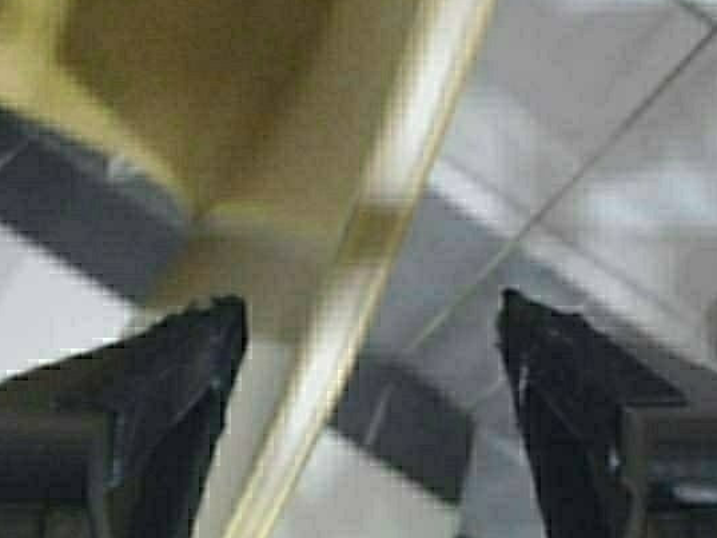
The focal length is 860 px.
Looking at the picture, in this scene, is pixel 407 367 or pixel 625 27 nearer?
pixel 625 27

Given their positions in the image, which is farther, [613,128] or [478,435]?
[478,435]

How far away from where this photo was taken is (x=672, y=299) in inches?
39.40

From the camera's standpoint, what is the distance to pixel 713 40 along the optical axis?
811mm

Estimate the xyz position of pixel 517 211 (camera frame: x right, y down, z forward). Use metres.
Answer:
(0.181, -0.066, 0.982)

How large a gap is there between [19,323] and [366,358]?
0.449 meters

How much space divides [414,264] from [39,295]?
428 millimetres

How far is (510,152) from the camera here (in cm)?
94.0

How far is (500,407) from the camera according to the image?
1.165m

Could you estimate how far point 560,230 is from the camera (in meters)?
0.982

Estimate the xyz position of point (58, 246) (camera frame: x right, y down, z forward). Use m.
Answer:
(-0.343, -0.026, 1.004)

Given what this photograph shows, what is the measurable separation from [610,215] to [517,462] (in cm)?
43.2

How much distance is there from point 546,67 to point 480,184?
0.158m

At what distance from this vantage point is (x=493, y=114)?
918 millimetres

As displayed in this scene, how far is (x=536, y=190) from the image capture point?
96.0 cm

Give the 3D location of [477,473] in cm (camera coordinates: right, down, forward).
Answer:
(17.3, 29.9, 126.1)

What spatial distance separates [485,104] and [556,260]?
0.699 feet

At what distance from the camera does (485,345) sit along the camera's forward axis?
3.628 feet

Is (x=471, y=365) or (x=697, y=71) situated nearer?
(x=697, y=71)

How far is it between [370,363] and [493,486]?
279 millimetres

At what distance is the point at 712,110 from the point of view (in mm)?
851
